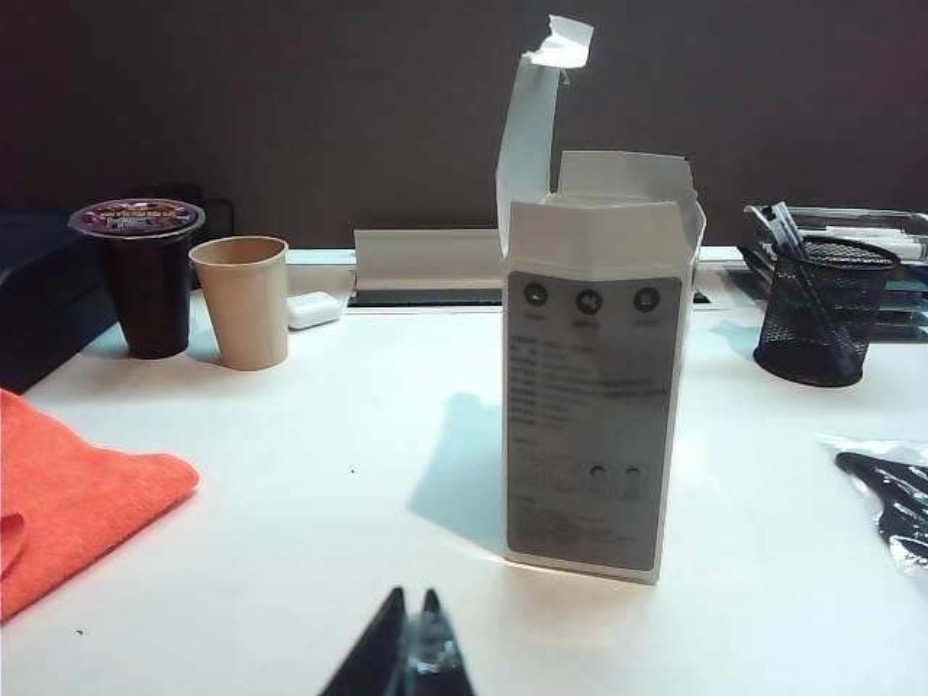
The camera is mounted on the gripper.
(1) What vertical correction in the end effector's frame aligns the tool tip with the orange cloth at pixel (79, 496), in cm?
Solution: Down by 16.9 cm.
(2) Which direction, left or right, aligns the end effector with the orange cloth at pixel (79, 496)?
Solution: Left.
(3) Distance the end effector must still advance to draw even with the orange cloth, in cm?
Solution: 21.5 cm.
